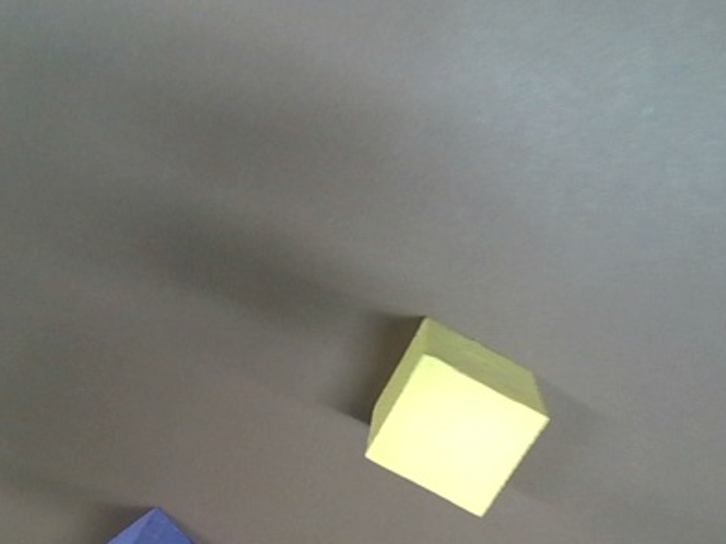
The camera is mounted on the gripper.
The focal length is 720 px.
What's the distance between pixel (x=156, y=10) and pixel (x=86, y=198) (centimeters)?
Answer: ~9.9 cm.
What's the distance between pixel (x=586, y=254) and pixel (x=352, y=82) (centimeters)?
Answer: ~14.0 cm.
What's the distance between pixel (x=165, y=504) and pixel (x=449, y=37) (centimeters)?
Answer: ~29.6 cm.
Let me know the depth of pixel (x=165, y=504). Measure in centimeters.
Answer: ~40.8 cm.
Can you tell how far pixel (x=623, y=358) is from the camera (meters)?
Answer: ~0.365 m.
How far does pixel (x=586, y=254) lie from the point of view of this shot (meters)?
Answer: ~0.354 m.
